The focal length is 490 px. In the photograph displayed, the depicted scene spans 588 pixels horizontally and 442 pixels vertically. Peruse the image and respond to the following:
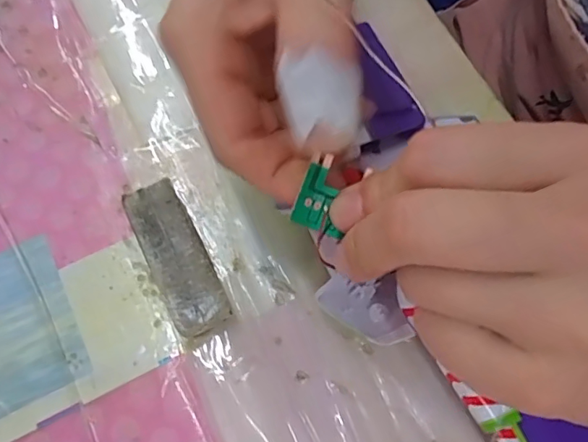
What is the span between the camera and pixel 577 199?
0.11m

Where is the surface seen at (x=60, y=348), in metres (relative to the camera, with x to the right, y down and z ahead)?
(-0.100, 0.055, 0.212)

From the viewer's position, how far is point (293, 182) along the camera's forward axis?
0.16 m

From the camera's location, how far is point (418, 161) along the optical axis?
0.12 meters

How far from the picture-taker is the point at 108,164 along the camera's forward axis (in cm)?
24.1

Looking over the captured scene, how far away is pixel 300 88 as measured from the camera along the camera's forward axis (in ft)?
0.45

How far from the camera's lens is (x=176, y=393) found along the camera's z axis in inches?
8.14

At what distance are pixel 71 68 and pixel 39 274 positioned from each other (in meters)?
0.11

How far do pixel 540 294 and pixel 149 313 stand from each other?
6.43 inches

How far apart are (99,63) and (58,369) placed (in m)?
0.15

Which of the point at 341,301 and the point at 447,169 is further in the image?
the point at 341,301

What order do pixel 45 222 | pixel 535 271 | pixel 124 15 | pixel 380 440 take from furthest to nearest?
pixel 124 15 > pixel 45 222 > pixel 380 440 > pixel 535 271

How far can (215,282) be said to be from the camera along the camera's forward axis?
0.681 ft

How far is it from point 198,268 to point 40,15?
17.3 centimetres

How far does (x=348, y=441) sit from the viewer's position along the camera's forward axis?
7.89 inches

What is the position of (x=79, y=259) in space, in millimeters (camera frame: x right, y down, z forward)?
(-98, 18, 226)

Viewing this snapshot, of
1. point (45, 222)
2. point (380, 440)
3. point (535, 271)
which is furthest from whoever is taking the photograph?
point (45, 222)

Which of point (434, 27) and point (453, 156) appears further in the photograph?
point (434, 27)

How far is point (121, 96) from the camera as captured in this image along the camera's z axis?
9.98 inches

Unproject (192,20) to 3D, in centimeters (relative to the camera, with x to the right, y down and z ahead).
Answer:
(-3.1, -6.0, 15.0)

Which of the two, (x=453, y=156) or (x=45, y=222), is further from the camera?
(x=45, y=222)

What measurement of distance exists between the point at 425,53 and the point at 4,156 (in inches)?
8.79

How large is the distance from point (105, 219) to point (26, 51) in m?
0.11
